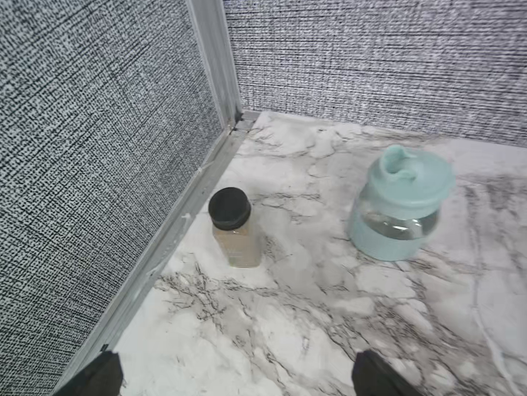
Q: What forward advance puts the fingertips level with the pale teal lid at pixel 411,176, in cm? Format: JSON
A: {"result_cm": 14.8}
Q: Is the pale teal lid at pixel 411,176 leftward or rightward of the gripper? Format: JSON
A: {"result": "right"}
